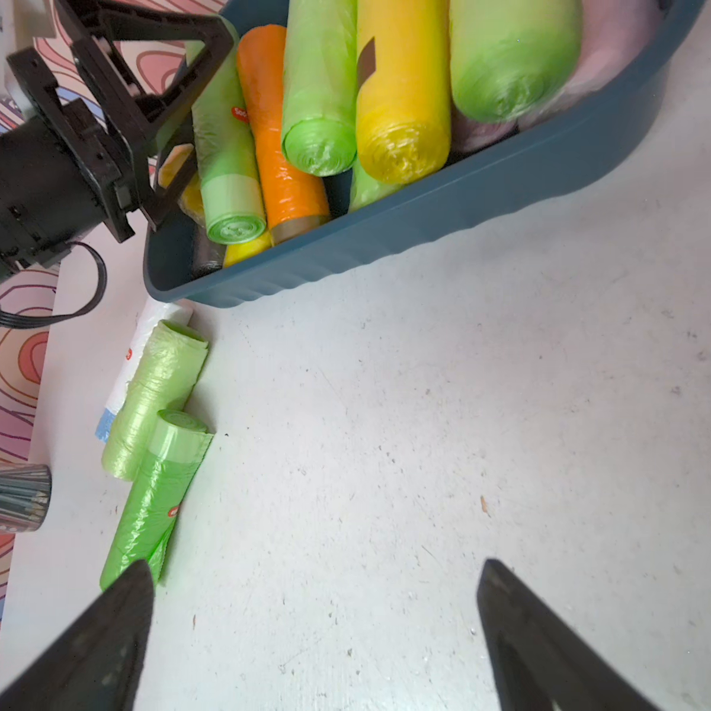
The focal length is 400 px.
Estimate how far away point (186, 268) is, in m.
0.355
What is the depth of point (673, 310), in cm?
17.0
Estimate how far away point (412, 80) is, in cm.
18.3
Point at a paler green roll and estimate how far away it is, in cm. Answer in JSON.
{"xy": [181, 438], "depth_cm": 32.8}
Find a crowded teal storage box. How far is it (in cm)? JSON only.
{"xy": [548, 161], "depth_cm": 16.4}
